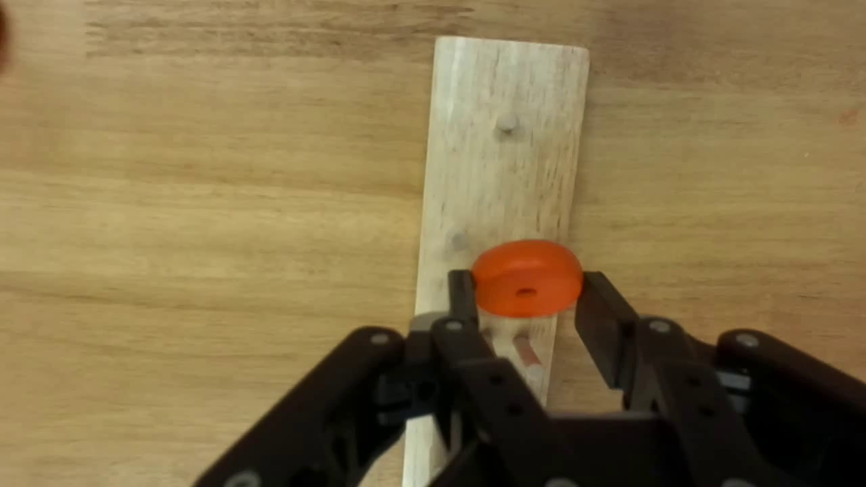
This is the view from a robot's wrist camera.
<question>I'm curious how wide the orange disk at (528, 272) is.</question>
<answer>about 0.034 meters</answer>
<question>How far does the camera sit from the orange disk at (528, 272)?</question>
<answer>about 0.152 meters</answer>
